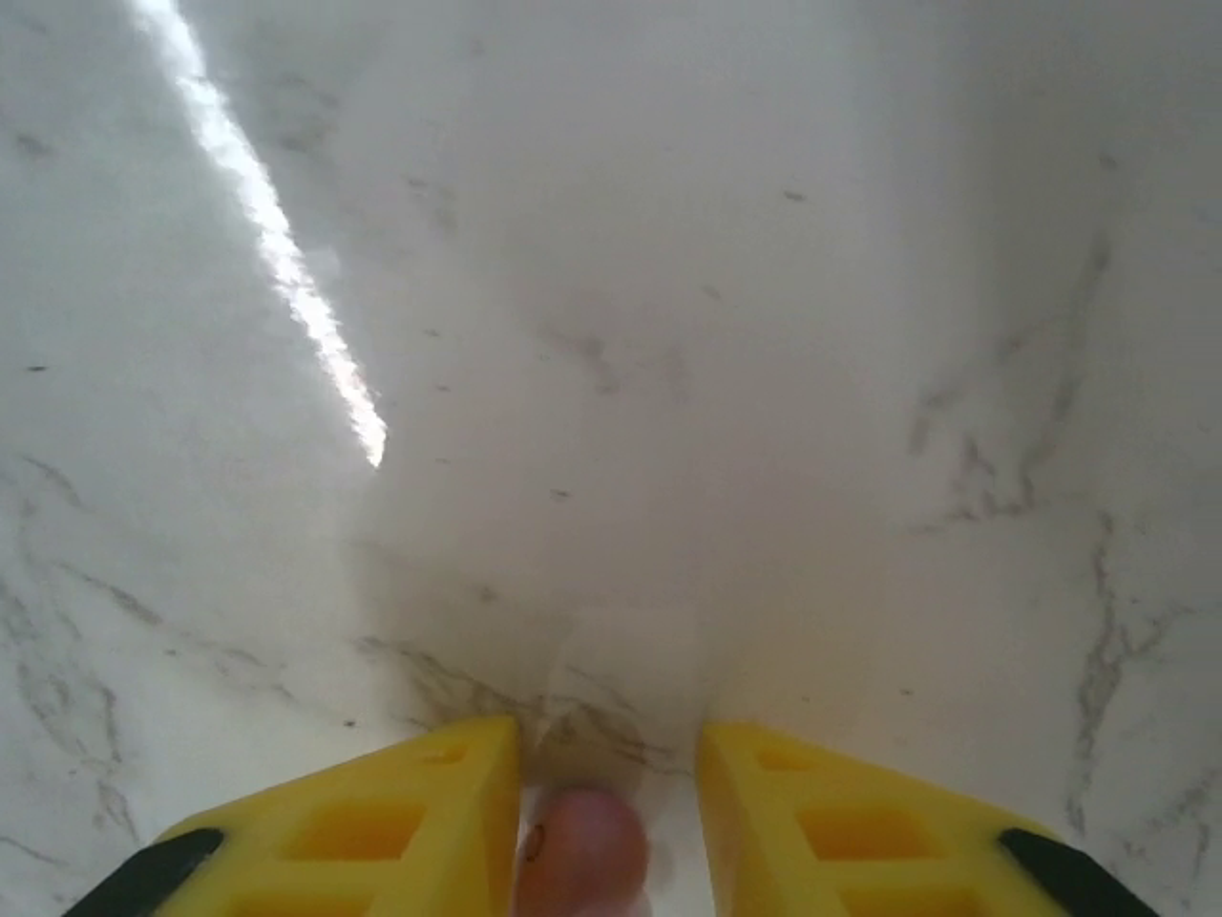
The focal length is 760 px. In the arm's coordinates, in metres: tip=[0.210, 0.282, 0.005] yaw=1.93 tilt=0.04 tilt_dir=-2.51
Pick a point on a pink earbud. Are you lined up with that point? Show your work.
Pink earbud: pixel (583, 849)
Where the gripper would land: (614, 750)
Gap right in the image: about -0.004 m
Gap up in the image: about -0.008 m
Image right, in the arm's axes = (cos(yaw), sin(yaw)) = (cos(1.93), sin(1.93)) = (-0.352, 0.936)
Image up, in the arm's axes = (-sin(yaw), cos(yaw)) = (-0.936, -0.352)
Move = gap right * image right + gap up * image up = -0.004 * (-0.352, 0.936) + (-0.008) * (-0.936, -0.352) = (0.009, -0.001) m
Goal = tip + move = (0.210, 0.282) + (0.009, -0.001) = (0.219, 0.281) m
Distance to move = sqrt(0.009^2 + (-0.001)^2) = 0.009 m
Lined up (within 0.02 m)? 0.009 < 0.02, so yes
